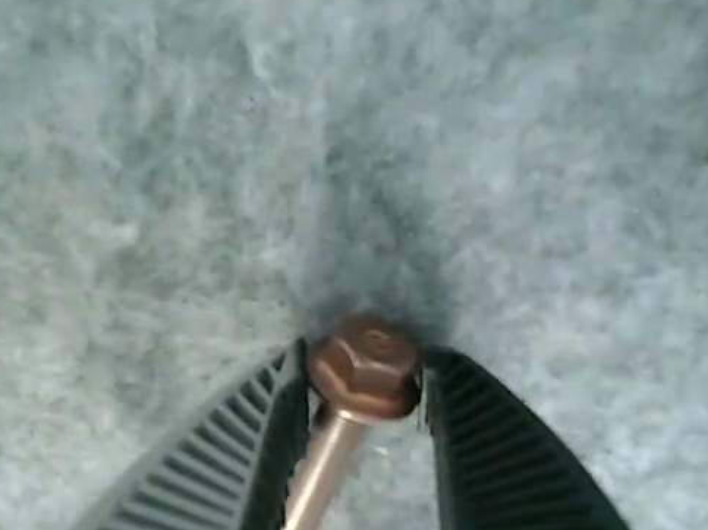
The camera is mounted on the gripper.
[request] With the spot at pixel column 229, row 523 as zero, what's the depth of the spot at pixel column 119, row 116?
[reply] 2.4 centimeters behind.
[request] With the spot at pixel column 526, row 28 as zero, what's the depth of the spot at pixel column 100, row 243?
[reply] 2.0 centimeters behind.
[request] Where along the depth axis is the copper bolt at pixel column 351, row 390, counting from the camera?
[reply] The copper bolt at pixel column 351, row 390 sits about 11.1 centimeters away.
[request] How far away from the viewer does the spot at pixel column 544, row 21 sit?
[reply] That's 9.9 centimeters.
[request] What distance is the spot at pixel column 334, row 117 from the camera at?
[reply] Somewhere near 10.8 centimeters.
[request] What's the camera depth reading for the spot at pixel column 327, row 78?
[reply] 10.5 centimeters from the camera.
